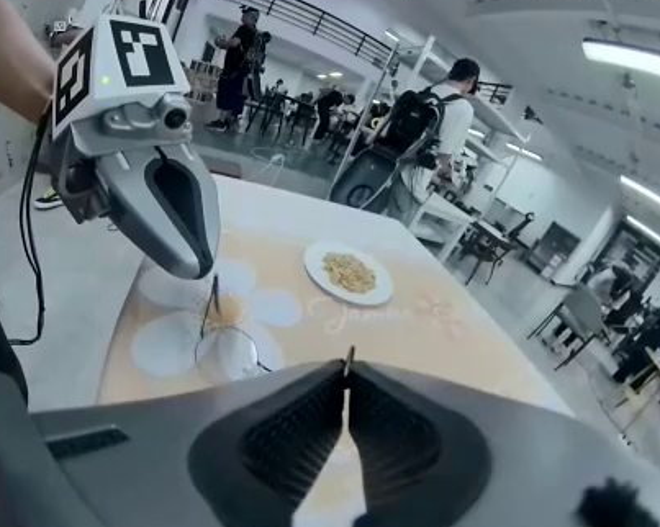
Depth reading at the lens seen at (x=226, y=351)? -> In camera coordinates, the lens seen at (x=226, y=351) has a depth of 22.4 cm.
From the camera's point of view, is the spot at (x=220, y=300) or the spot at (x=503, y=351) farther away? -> Of the spot at (x=503, y=351) and the spot at (x=220, y=300), the one with the larger depth is the spot at (x=503, y=351).
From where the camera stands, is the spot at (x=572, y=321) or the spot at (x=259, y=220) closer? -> Comparing the spot at (x=572, y=321) and the spot at (x=259, y=220), the smaller distance from the camera belongs to the spot at (x=259, y=220).
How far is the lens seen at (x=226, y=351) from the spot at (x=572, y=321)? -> The spot at (x=572, y=321) lies at a distance from the lens seen at (x=226, y=351) of about 278.0 cm.
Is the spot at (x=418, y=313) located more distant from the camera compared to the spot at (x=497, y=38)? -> No.
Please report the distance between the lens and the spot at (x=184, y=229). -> Along the camera's viewing axis, the spot at (x=184, y=229) is 14.1 cm out.
